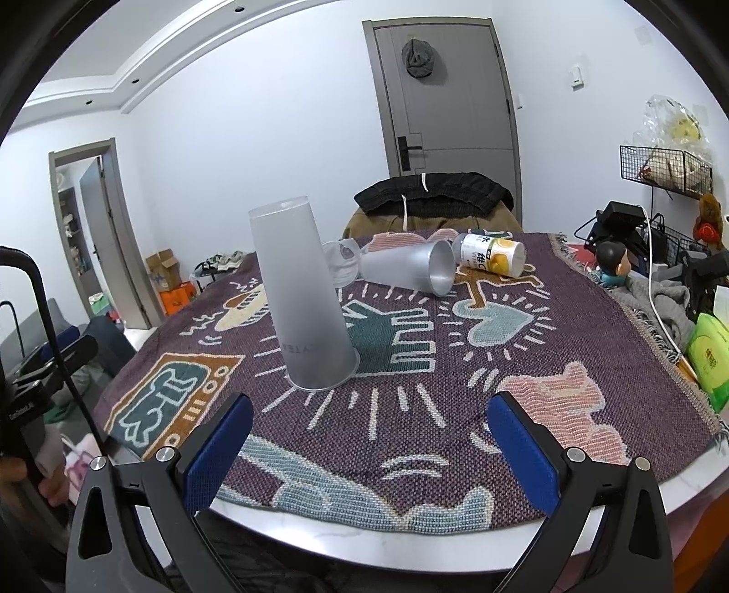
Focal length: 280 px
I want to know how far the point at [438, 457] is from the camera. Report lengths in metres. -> about 0.193 m
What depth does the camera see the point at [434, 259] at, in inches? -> about 15.8 in
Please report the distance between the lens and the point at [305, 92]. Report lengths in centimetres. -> about 142.0 cm
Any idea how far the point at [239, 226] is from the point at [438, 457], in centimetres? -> about 222.5 cm
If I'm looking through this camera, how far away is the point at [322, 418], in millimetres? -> about 246 mm
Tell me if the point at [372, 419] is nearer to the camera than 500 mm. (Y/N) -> Y
